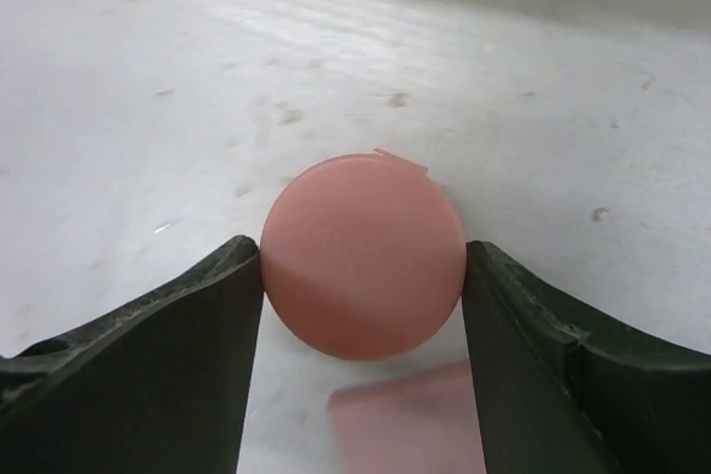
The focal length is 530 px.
For the pink round disc, the width is 5.1cm.
The z-distance from the camera to the pink round disc is 13.0cm.
